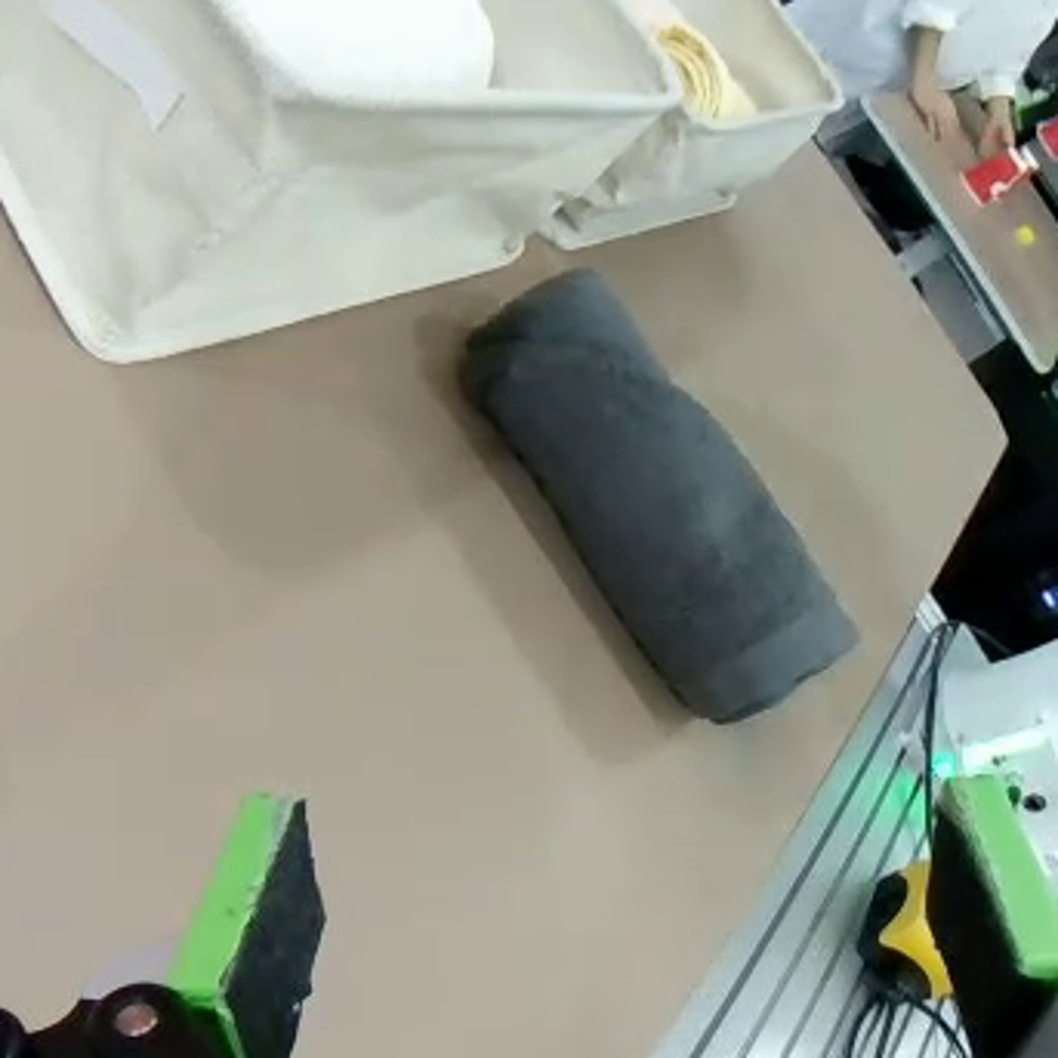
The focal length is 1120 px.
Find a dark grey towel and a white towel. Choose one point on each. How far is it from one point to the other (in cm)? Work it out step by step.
Dark grey towel: at (677, 525), depth ≈ 46.7 cm
White towel: at (347, 32), depth ≈ 43.9 cm
Gap across the image ≈ 25.2 cm
Depth gap = 46.7 − 43.9 = 2.8 cm
Distance = √(gap across the image² + depth gap²) = √(25.2² + 2.8²) = 25.4 cm
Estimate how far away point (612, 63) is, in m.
0.527
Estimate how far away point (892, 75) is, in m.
2.028
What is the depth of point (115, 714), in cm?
31.4
